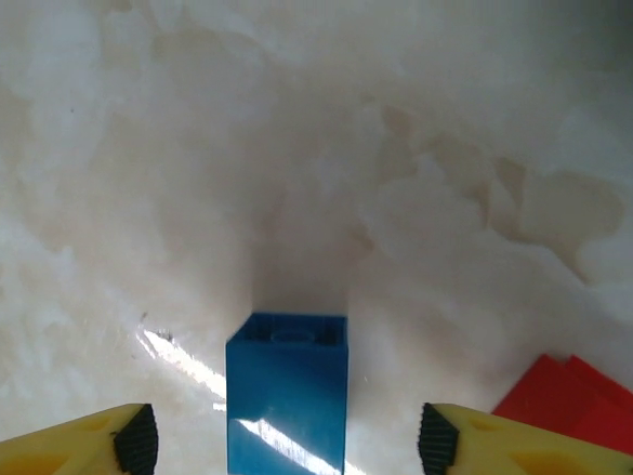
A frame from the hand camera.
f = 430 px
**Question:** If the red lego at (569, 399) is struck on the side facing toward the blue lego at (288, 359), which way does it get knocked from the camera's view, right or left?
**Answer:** right

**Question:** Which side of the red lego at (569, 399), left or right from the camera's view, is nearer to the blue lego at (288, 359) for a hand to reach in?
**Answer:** left

